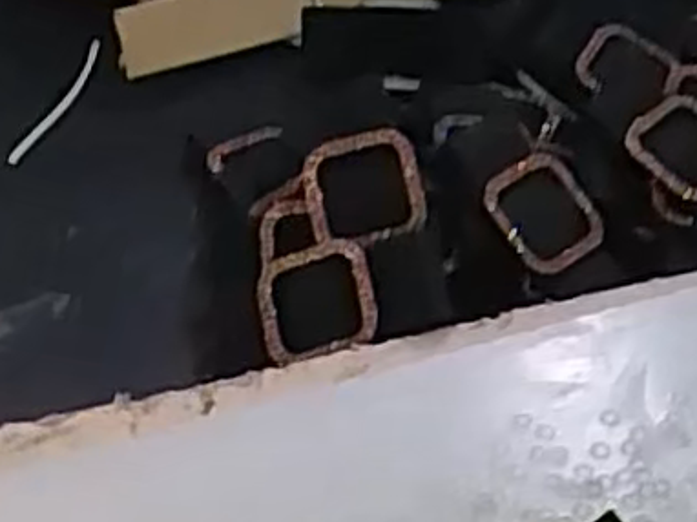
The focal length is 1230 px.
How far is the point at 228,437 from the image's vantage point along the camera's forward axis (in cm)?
24.1

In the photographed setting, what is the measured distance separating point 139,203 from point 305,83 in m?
0.067

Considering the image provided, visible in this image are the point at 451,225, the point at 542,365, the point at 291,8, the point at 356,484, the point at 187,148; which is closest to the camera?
the point at 356,484

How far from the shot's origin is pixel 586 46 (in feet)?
1.193

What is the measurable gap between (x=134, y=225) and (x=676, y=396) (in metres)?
0.159

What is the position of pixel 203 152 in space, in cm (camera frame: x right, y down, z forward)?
(-4.2, -3.1, 35.3)

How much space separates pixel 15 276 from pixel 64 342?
0.090ft

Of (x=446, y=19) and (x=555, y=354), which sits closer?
(x=555, y=354)

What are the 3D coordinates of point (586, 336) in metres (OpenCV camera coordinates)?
(0.049, 0.016, 0.255)

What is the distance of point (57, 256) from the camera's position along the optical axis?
33.0 centimetres

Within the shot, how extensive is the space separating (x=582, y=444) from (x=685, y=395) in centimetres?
2.5

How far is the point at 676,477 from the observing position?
22.9 centimetres

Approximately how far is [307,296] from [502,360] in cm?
5.8

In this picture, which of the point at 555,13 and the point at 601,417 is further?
the point at 555,13

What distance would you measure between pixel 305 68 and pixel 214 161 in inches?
2.16

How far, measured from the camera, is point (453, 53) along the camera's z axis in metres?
0.373

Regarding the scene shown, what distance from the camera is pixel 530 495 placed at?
0.736 feet

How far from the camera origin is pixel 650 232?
12.77 inches

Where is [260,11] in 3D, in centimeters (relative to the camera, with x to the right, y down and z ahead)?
(-2.8, -7.8, 38.7)

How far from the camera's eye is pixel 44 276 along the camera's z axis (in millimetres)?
324

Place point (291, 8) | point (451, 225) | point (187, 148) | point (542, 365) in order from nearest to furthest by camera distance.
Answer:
point (542, 365)
point (451, 225)
point (187, 148)
point (291, 8)

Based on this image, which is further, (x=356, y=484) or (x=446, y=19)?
(x=446, y=19)

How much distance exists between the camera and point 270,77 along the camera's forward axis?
0.380m
